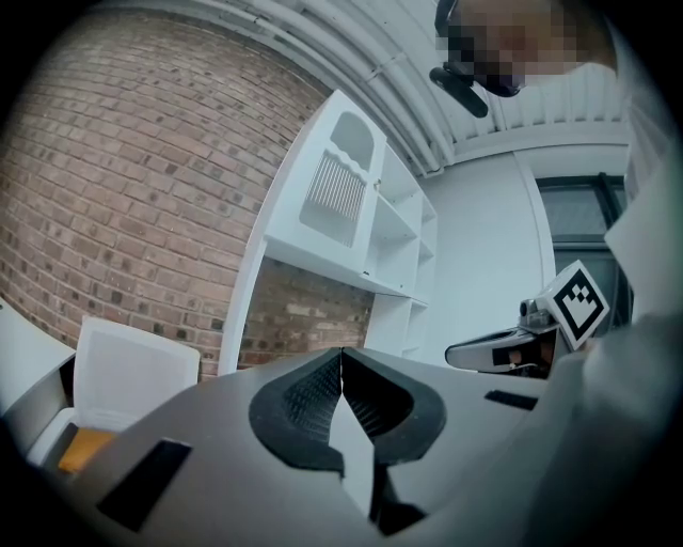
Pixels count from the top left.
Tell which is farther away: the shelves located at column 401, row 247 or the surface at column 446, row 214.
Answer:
the surface at column 446, row 214
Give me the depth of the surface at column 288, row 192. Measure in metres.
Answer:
approximately 0.333 metres
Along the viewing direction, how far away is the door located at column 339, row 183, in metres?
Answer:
approximately 0.441 metres
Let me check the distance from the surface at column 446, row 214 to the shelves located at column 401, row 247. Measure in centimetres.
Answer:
approximately 88.6 centimetres
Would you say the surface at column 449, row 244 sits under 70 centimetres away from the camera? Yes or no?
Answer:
no
